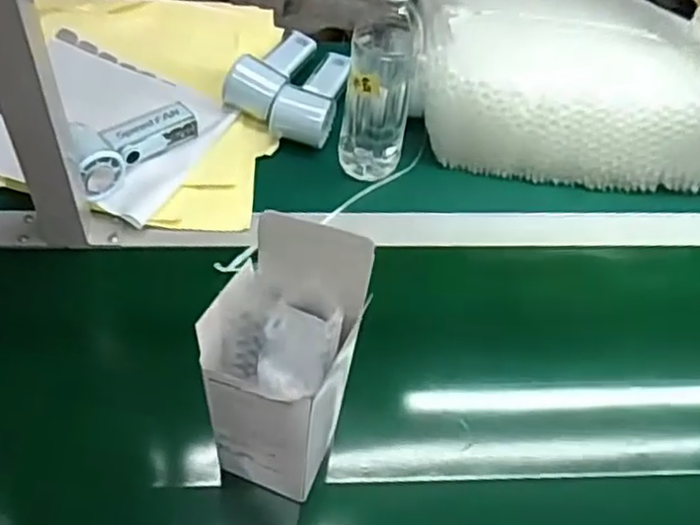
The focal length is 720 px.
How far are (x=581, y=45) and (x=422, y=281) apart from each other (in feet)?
1.979

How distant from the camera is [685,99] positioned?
28.96 inches

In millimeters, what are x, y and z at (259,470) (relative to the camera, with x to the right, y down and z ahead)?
(-66, 151, 520)

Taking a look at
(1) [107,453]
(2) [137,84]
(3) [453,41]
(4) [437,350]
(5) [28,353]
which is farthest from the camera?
(4) [437,350]

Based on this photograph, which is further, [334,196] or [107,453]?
[107,453]

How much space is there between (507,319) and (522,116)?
1.955 ft

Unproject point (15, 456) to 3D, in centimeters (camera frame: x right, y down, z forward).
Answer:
(-47.8, 27.7, 100.0)

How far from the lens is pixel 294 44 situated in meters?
0.854

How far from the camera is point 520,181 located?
0.789 m

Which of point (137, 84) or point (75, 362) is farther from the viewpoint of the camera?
point (75, 362)

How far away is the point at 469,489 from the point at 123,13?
0.659m

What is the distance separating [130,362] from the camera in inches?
42.79

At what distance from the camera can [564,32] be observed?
755mm

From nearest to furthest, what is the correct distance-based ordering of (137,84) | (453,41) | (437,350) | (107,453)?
1. (453,41)
2. (137,84)
3. (107,453)
4. (437,350)

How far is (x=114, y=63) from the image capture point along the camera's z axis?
2.646 feet

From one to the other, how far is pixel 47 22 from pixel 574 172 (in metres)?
0.605

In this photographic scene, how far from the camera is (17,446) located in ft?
3.281

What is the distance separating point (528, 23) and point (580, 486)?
1.595ft

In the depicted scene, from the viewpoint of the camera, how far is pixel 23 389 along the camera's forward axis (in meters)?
0.994

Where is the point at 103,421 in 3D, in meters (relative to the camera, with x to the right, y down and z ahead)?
(-0.379, 0.245, 1.081)

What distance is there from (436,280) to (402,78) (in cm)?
63.7

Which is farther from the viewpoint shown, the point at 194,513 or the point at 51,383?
the point at 194,513

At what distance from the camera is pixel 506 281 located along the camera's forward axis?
1.252 meters
